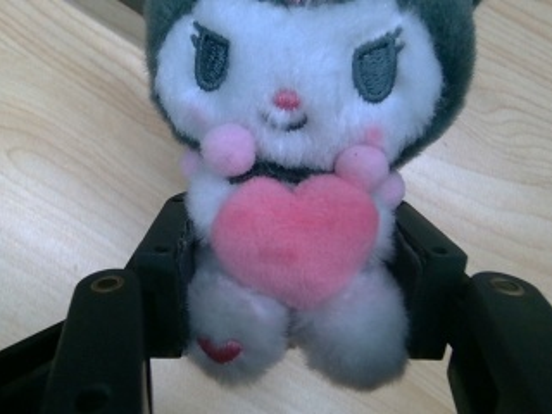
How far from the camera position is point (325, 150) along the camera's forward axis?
0.202ft

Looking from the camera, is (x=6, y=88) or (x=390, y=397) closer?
(x=6, y=88)

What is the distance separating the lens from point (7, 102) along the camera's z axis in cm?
17.5

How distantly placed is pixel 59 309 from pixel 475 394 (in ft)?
0.59

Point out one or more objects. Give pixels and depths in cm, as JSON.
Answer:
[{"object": "plush toy", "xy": [294, 173], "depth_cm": 6.3}]

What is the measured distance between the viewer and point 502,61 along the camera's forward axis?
0.21 m

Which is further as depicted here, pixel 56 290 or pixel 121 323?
pixel 56 290

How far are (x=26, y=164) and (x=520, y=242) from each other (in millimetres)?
258

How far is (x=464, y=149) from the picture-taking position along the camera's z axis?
206 millimetres

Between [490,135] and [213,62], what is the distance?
0.20 metres

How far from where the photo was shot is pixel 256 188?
60 mm

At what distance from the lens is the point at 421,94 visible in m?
0.06

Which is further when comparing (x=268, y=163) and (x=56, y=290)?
(x=56, y=290)

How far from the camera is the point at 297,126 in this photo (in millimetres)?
60

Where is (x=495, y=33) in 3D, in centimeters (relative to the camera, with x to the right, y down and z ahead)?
(11.9, -9.4, 21.0)

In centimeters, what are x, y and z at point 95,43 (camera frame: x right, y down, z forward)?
(-9.0, -8.2, 18.1)

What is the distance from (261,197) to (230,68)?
2.1 centimetres

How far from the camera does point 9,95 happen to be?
0.17 m
